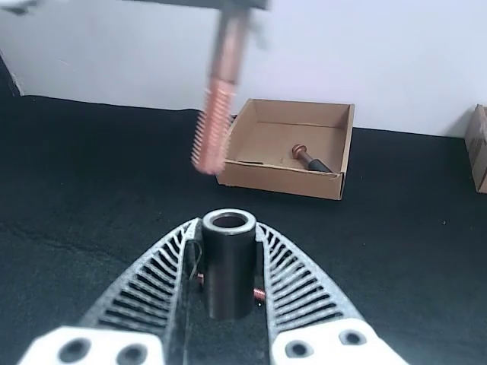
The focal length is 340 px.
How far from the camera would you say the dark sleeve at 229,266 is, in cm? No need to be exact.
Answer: Estimated at 12 centimeters.
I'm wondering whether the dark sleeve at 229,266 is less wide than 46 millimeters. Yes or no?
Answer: yes
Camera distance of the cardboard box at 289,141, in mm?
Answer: That's 504 millimeters.
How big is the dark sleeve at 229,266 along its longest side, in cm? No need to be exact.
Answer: Approximately 4 centimeters.
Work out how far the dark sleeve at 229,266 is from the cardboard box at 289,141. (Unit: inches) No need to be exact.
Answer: It's about 16 inches.
